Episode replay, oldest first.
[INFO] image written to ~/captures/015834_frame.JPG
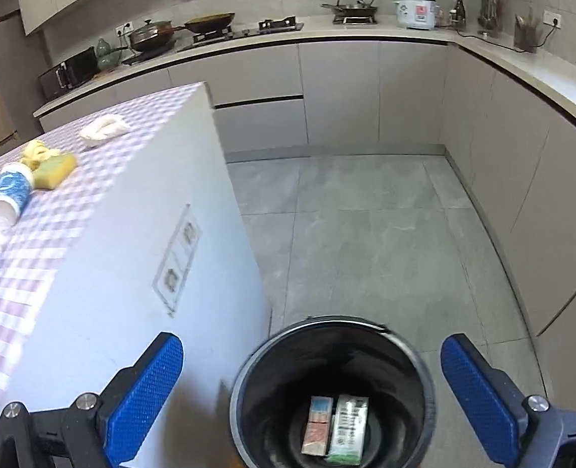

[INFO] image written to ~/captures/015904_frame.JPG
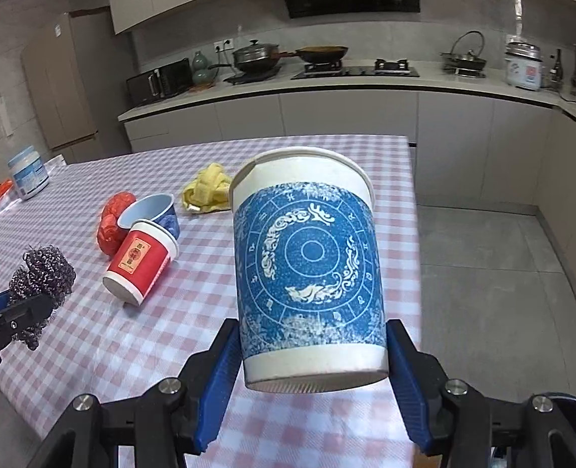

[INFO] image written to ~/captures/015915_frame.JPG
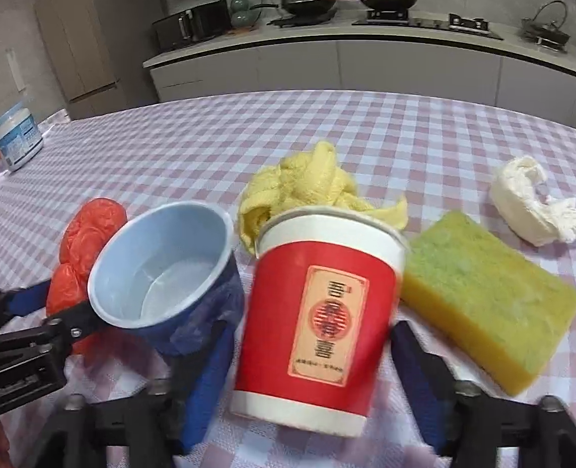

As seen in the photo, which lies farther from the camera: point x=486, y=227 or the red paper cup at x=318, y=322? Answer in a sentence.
From the camera's viewpoint, the farther of point x=486, y=227 and the red paper cup at x=318, y=322 is point x=486, y=227.
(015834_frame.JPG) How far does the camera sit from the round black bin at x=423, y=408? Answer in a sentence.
Looking through the camera, the round black bin at x=423, y=408 is about 28 cm away.
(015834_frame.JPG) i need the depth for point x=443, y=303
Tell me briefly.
Point x=443, y=303 has a depth from the camera of 107 cm.
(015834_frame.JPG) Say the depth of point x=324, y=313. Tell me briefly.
The distance from the camera to point x=324, y=313 is 113 cm.
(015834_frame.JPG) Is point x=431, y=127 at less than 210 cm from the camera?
yes
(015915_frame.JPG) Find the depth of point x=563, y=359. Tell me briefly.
The camera is separated from point x=563, y=359 by 10 cm.
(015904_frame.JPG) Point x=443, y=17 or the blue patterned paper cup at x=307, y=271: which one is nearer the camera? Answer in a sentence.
Comparing how far point x=443, y=17 and the blue patterned paper cup at x=307, y=271 are from the camera, the nearer is the blue patterned paper cup at x=307, y=271.
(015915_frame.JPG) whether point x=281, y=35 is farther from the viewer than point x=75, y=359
yes
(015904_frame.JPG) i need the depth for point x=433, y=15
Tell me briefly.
Point x=433, y=15 sits 147 cm from the camera.
